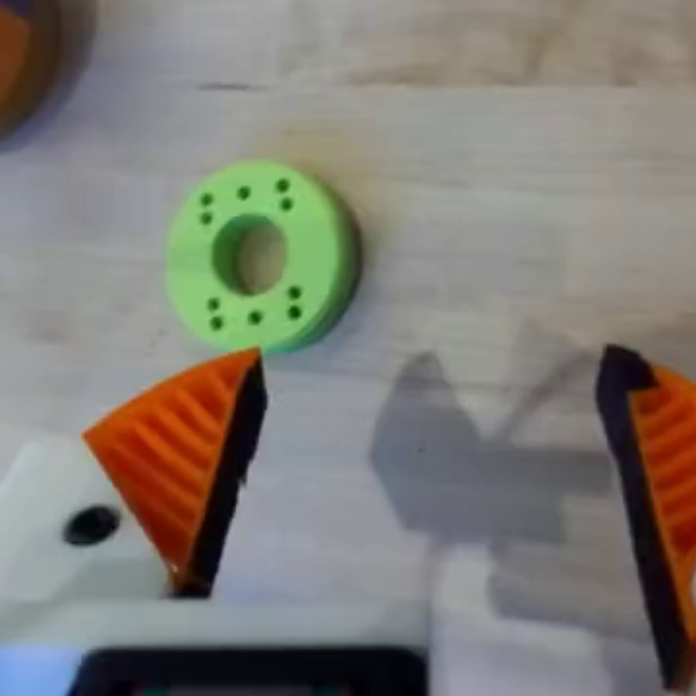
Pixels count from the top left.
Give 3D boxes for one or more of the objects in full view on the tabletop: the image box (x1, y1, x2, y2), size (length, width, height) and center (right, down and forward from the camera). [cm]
- green plastic ring: [166, 162, 358, 352]; [8.8, 8.1, 2.0]; [-3.7, -4.0, 32.7] cm

